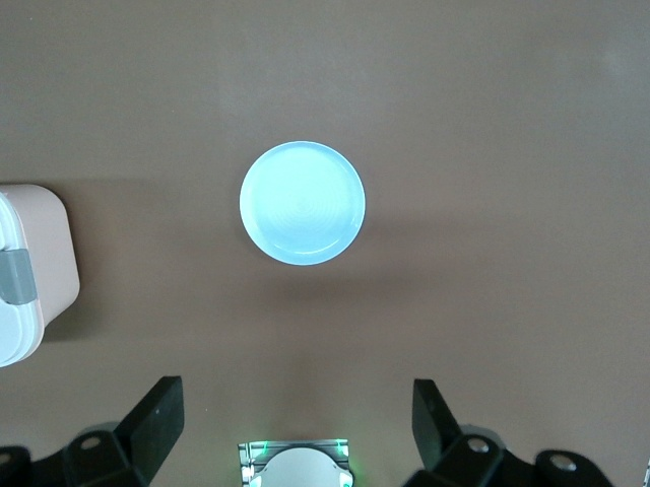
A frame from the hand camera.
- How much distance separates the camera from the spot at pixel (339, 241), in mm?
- About 603 millimeters.
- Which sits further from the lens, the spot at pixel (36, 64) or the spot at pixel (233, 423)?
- The spot at pixel (233, 423).
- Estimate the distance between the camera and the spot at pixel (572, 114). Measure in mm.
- About 575 millimeters.
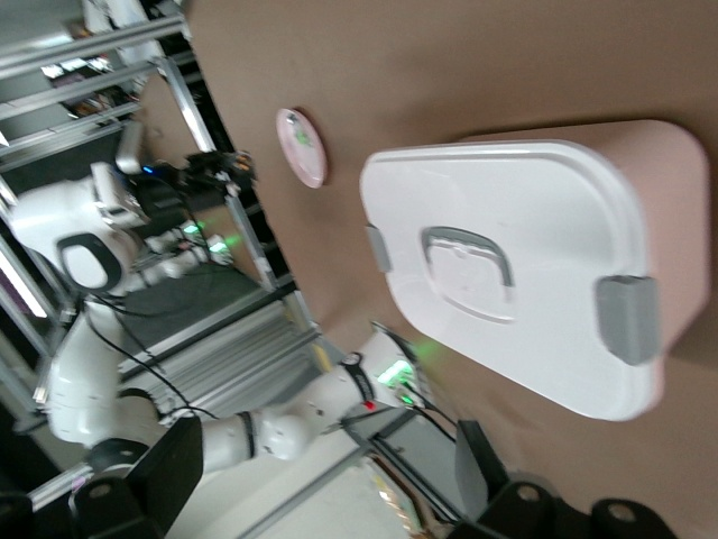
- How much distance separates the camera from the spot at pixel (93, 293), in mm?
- About 619 millimeters.
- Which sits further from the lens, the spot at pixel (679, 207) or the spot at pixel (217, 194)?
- The spot at pixel (217, 194).
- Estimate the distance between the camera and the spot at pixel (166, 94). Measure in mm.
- About 2154 millimeters.
